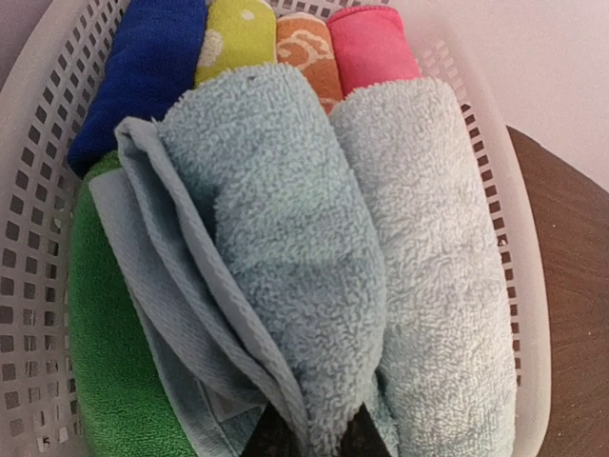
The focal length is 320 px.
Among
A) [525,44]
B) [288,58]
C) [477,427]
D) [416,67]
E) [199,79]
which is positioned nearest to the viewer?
[477,427]

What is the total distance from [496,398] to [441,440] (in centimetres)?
2.4

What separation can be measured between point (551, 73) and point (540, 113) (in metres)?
0.079

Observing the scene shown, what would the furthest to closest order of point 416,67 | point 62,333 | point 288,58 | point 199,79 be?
point 416,67 → point 288,58 → point 199,79 → point 62,333

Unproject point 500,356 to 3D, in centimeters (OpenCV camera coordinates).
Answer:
(6.6, 4.1, 9.3)

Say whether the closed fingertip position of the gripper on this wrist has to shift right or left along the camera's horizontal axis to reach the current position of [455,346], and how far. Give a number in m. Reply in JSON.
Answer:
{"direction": "right", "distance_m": 0.044}

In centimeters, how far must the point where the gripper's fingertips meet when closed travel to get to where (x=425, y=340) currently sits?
4.1

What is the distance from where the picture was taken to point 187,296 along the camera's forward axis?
0.083 metres

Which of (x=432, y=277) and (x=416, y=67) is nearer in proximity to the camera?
(x=432, y=277)

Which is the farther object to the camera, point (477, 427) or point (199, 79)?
point (199, 79)

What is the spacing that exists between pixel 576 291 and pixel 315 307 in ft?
1.505

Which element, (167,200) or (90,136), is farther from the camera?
(90,136)

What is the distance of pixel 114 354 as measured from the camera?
0.100 metres

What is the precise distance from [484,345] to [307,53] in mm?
186

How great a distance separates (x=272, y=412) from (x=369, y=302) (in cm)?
3.9

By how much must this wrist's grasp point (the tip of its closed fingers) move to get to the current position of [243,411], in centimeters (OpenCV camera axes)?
(-2.5, 0.6, 0.3)

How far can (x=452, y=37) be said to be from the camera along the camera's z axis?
19.1 cm

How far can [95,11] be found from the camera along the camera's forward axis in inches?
4.60

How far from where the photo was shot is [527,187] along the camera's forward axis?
1.135ft

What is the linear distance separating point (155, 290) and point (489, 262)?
0.113m

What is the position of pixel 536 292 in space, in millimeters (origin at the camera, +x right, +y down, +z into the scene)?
(123, 30, 145)

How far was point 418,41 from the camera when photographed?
0.697 ft

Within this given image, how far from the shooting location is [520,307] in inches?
5.93

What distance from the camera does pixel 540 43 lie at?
0.232 metres

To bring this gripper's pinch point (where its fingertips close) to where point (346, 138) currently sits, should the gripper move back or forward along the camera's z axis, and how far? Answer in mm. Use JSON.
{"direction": "forward", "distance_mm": 21}

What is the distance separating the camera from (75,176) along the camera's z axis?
12.4 cm

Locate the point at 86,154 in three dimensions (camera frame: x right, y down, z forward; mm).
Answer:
(-100, -37, 114)
